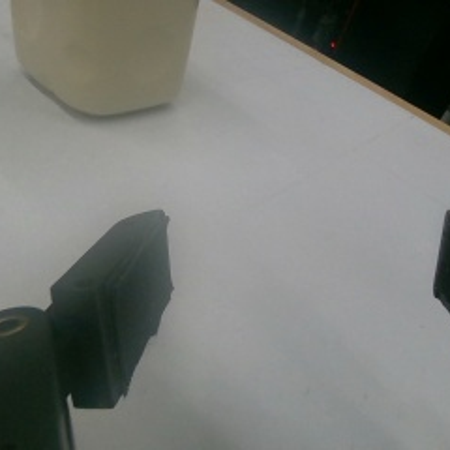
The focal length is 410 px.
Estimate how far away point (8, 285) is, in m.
0.142
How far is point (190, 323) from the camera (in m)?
0.155
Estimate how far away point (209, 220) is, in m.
0.203
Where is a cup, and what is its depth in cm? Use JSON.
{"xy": [105, 51], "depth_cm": 20.8}
